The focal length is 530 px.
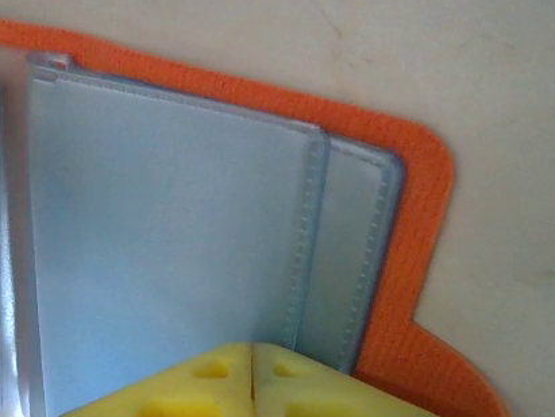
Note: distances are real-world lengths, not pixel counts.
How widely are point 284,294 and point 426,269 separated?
0.075 feet

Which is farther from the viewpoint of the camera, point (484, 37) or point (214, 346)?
point (214, 346)

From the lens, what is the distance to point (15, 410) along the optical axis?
0.418 feet

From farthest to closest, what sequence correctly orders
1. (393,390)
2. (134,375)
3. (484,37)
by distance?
(134,375) > (393,390) > (484,37)

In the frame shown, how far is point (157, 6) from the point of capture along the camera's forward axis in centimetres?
8.8

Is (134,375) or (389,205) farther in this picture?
(134,375)

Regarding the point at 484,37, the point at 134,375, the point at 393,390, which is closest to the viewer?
the point at 484,37

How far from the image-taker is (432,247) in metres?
0.079

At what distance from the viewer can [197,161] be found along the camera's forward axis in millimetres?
87

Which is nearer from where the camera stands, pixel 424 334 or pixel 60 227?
pixel 424 334

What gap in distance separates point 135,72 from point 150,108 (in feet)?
0.035

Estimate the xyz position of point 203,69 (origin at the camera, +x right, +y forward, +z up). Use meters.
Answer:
(-0.012, 0.087, 0.023)

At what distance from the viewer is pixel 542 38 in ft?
0.213

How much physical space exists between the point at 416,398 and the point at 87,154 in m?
0.070

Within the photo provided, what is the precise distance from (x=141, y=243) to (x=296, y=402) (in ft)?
0.136

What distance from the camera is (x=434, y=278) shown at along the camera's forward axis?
8.0 centimetres

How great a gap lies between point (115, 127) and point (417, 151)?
5.1cm

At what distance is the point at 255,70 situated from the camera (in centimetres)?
8.3

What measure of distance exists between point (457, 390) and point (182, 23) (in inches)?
2.87

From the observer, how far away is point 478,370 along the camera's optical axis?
8.1 cm

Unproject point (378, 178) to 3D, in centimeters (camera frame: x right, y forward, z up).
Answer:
(1.4, 7.7, 0.4)

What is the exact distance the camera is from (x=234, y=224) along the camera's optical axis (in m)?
0.088

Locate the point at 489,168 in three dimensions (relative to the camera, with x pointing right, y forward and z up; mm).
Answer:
(28, 72, 5)
